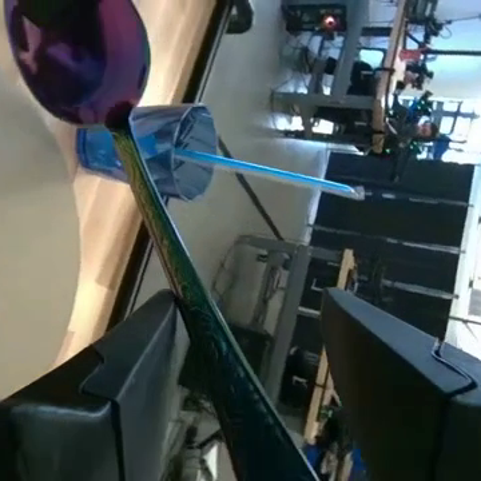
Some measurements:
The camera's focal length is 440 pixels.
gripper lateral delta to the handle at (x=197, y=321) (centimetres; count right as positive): -1.6
